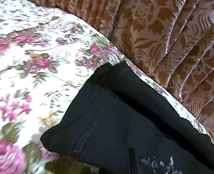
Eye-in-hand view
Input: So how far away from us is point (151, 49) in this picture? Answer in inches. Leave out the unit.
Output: 17.0
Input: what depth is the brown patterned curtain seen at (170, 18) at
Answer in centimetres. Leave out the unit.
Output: 33.4
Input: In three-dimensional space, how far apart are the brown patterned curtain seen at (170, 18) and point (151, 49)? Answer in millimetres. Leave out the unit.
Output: 132
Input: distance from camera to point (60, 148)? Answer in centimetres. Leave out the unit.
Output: 10.0
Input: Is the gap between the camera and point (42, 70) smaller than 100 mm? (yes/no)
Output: No
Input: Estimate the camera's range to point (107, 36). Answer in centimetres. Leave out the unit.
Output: 49.1
